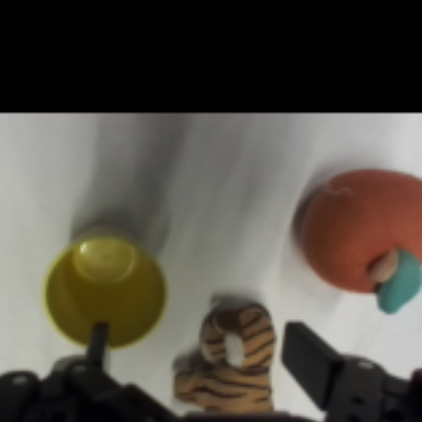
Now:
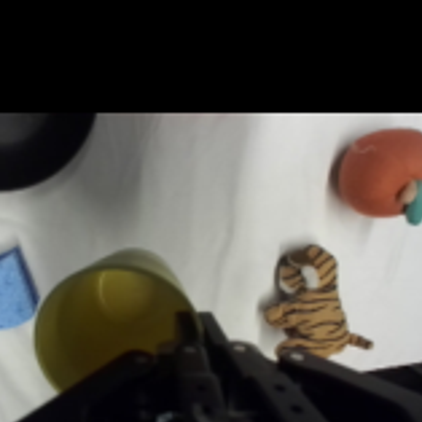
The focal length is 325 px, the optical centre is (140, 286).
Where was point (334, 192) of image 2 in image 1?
[296, 243]
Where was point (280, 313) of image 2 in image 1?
[190, 386]
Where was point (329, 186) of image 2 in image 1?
[291, 234]
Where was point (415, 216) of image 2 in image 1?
[389, 301]
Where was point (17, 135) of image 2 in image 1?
out of view
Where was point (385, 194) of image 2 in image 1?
[353, 261]
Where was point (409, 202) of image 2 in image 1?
[384, 281]
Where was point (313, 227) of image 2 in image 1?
[261, 281]
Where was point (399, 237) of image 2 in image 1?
[376, 319]
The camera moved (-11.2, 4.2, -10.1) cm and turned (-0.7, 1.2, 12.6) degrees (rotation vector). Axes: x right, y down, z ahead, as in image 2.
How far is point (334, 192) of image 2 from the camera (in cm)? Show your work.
In image 1: (296, 243)
Lens distortion: small
Corrected for the turn = (296, 243) rotated by (0.7, -1.2, -12.6) degrees = (275, 207)
Shift in x = 275 - 334 = -59 px
Pixels from centre = 275 - 140 = 135 px
Depth = (focal length × move right - pixels from centre × move ahead) / shift = (325 × (-11.2) - 135 × (-10.1)) / (-59) = (-3640 - (-1363.5)) / (-59) = -2276.5 / (-59) = 38.6 cm
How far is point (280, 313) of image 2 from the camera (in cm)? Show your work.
In image 1: (190, 386)
Lens distortion: small
Corrected for the turn = (190, 386) rotated by (0.7, -1.2, -12.6) degrees = (203, 369)
Shift in x = 203 - 280 = -77 px
Pixels from centre = 203 - 140 = 63 px
Depth = (focal length × move right - pixels from centre × move ahead) / shift = (325 × (-11.2) - 63 × (-10.1)) / (-77) = (-3640 - (-636.3)) / (-77) = -3003.7 / (-77) = 39.0 cm
